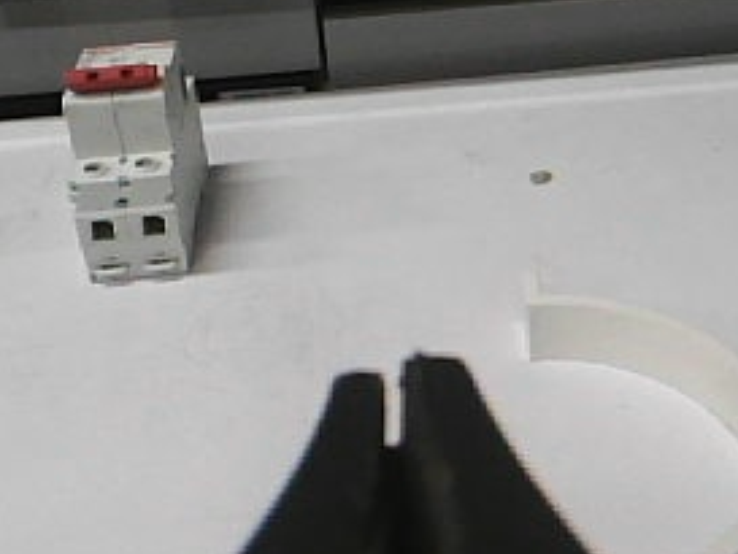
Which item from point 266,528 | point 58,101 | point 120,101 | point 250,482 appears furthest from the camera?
point 58,101

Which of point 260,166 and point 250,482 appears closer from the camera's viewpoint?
point 250,482

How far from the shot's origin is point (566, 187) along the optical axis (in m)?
0.499

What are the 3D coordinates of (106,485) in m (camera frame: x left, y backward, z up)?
(0.074, -0.391, -0.058)

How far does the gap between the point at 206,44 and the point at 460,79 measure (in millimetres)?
113

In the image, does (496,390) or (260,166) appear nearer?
(496,390)

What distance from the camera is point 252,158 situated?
543mm

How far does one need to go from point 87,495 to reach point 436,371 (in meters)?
0.294

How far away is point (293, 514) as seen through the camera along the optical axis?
0.297 ft

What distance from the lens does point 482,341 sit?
0.428m

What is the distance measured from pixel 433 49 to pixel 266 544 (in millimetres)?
506

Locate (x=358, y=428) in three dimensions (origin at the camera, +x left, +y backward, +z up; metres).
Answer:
(0.001, -0.102, -0.011)

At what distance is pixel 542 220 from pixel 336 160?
0.311 feet

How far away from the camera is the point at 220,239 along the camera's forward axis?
0.495 metres

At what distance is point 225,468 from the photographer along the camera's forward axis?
39.1 centimetres

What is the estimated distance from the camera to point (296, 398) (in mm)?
414

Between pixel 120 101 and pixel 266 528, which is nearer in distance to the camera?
pixel 266 528

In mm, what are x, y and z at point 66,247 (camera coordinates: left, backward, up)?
(112, -500, 11)

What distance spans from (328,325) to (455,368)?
33.2 cm

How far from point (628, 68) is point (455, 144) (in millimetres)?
97

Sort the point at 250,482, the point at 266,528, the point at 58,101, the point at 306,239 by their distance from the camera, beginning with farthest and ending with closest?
the point at 58,101 → the point at 306,239 → the point at 250,482 → the point at 266,528

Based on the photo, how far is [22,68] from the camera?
579mm

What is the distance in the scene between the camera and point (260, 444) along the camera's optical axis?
1.308 feet
